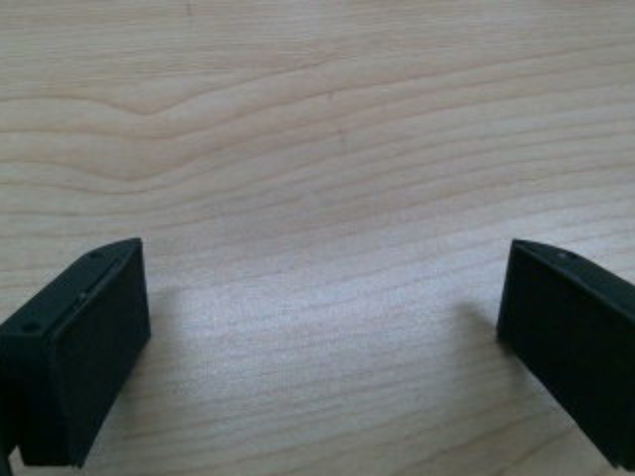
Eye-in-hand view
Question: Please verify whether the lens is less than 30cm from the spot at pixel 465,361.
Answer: yes

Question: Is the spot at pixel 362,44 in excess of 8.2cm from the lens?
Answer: yes

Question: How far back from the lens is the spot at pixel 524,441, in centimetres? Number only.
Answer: 9.8

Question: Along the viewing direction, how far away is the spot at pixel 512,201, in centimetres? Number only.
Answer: 12.7

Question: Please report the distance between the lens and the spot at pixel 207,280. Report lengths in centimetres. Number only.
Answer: 10.9

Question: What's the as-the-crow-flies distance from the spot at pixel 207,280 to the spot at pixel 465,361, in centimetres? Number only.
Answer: 6.6

